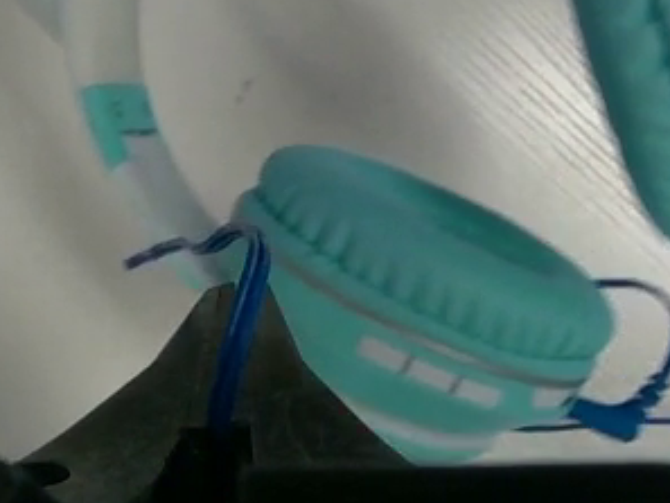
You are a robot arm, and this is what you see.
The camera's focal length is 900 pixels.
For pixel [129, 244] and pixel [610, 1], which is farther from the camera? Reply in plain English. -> Pixel [129, 244] is farther.
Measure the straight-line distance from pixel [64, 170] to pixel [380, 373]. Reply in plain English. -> Estimated: 23.2 cm.
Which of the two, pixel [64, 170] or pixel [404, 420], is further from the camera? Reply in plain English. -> Pixel [64, 170] is more distant.
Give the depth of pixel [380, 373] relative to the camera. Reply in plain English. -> It's roughly 18.3 cm from the lens.
